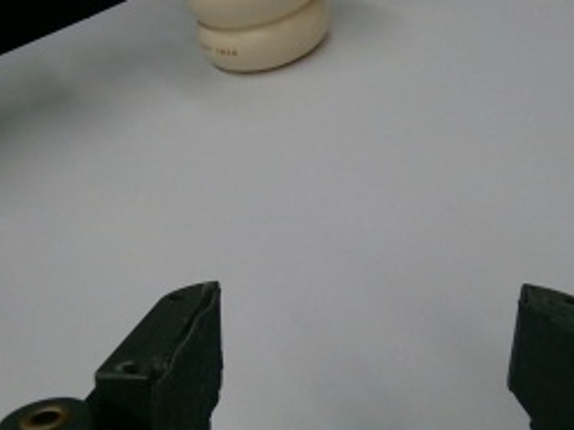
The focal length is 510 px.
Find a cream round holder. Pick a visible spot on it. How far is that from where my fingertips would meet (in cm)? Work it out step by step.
Where the fingertips would meet: pixel (357, 308), depth ≈ 11.2 cm
Cream round holder: pixel (254, 38), depth ≈ 34.8 cm
Forward = object depth − fingertip depth = 34.8 − 11.2 = 23.6 cm
Right of the fingertips ≈ -5.3 cm
Down from the fingertips ≈ -17.3 cm
Distance = √(forward² + right² + down²) = √(23.6² + (-5.3)² + (-17.3)²) = 29.7 cm
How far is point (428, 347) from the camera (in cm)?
20.0
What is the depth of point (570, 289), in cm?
20.4
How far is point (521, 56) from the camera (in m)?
0.322
